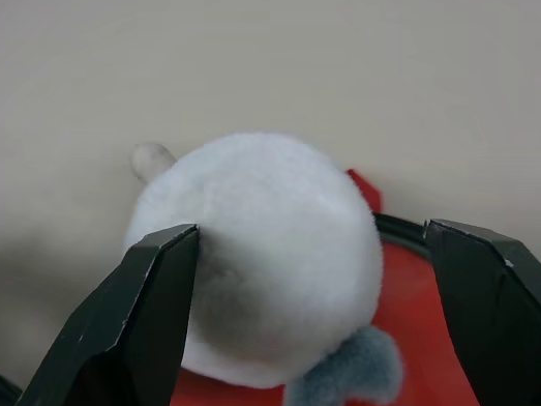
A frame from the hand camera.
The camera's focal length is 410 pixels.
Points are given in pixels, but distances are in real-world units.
pixel (264,215) ↔ pixel (232,355) distance	1.3 inches.
camera depth of pixel (238,146)	4.3 inches.
pixel (296,340) depth from viewpoint	3.7 inches.
